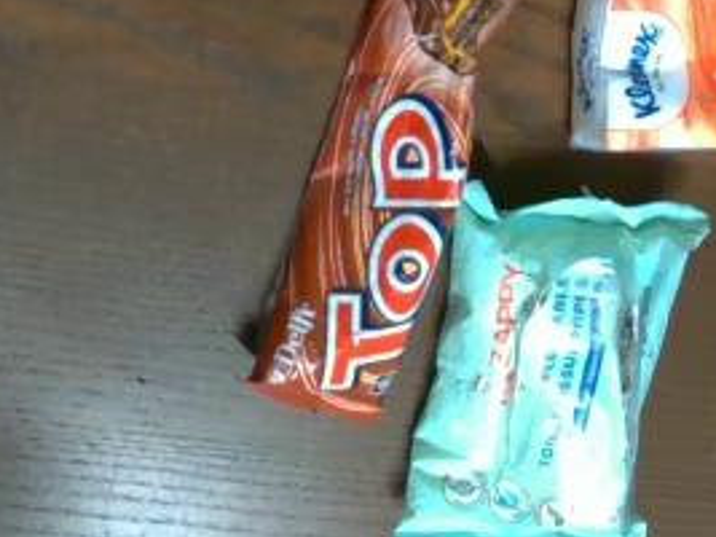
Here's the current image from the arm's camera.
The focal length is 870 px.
Checking: how far is pixel <548, 256> from my camera right now? 255 mm
Guess how far pixel <438, 331> is from the lens. 289 mm
Camera-to-pixel <103, 167> range? 254 mm
What is the distance between the camera and pixel <363, 14>? 256 mm
Let me know the depth of pixel <103, 342>. 268 mm
Need depth of pixel <406, 130> from the camera. 247 mm
Could you estimate how far pixel <545, 55> is from the camera? 270 mm
